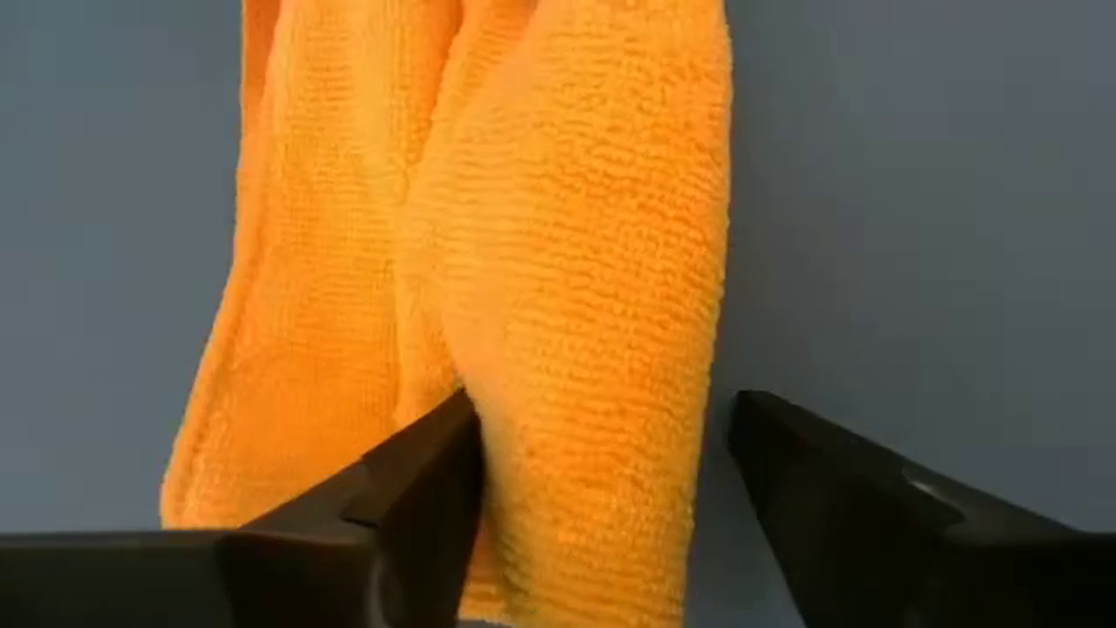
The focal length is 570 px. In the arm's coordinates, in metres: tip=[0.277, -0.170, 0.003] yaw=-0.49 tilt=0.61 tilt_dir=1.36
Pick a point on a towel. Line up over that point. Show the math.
Towel: pixel (593, 299)
Where the gripper would land: (615, 417)
Offset right in the picture: about 0.000 m
Offset up in the picture: about 0.017 m
Picture right, in the arm's axes = (cos(yaw), sin(yaw)) = (cos(-0.49), sin(-0.49)) = (0.882, -0.471)
Picture up, in the arm's axes = (-sin(yaw), cos(yaw)) = (0.471, 0.882)
Move = offset right * picture right + offset up * picture up = 0.000 * (0.882, -0.471) + 0.017 * (0.471, 0.882) = (0.008, 0.015) m
New position = tip + move = (0.277, -0.170) + (0.008, 0.015) = (0.285, -0.155) m
Length of the move = sqrt(0.008^2 + 0.015^2) = 0.017 m
Lined up already (within 0.02 m)? 0.017 < 0.02, so yes
